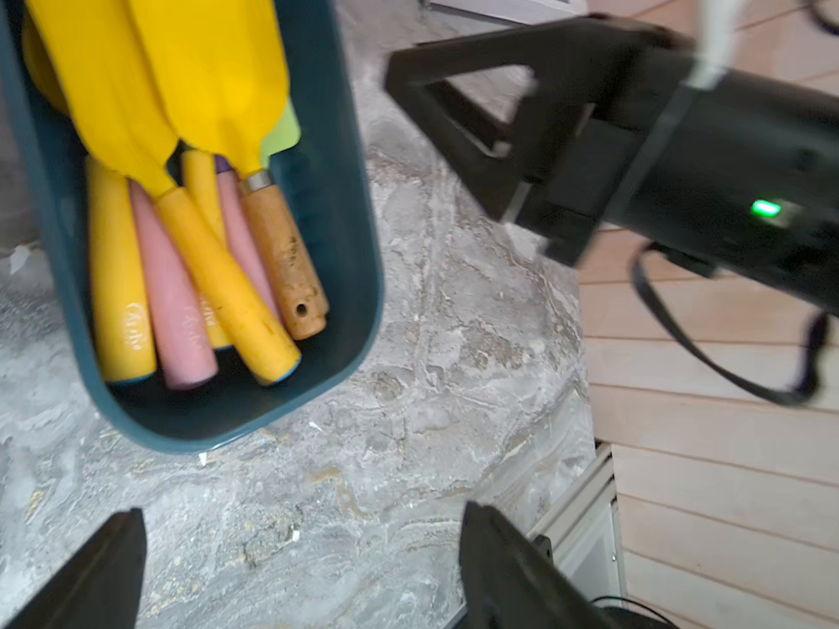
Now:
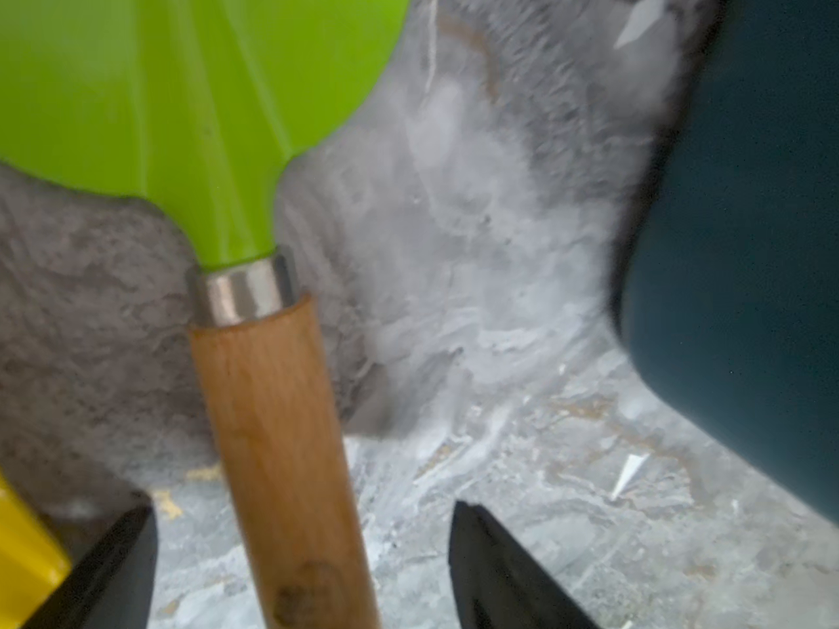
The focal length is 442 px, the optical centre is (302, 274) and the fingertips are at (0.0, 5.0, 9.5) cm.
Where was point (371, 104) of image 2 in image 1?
out of view
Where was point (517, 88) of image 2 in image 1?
out of view
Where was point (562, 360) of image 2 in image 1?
[93, 411]
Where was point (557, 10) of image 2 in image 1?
out of view
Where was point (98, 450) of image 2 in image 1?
out of view
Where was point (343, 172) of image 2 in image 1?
out of view
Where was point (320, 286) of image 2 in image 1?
out of view
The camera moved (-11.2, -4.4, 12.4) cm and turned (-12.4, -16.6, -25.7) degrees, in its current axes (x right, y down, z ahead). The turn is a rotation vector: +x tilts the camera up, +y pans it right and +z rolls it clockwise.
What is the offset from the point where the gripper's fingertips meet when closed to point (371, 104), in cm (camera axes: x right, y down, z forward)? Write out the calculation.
Match in image 1: out of view, so can't triangulate
Estimated depth ≈ 7.8 cm
Right of the camera ≈ 1.2 cm
Down from the camera ≈ -2.8 cm
From the fingertips = (right, down, depth) - fingertips = (1.2, -2.8, 7.8) - (0.0, 5.0, 9.5) = (1.2, -7.8, -1.7) cm
Would the fingertips close on that exact spot? no
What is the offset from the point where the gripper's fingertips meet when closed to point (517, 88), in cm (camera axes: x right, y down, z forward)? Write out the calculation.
Match in image 1: out of view, so can't triangulate
Estimated depth ≈ 8.6 cm
Right of the camera ≈ 4.2 cm
Down from the camera ≈ -3.4 cm
From the fingertips = (right, down, depth) - fingertips = (4.2, -3.4, 8.6) - (0.0, 5.0, 9.5) = (4.2, -8.4, -0.9) cm
Would the fingertips close on that exact spot? no
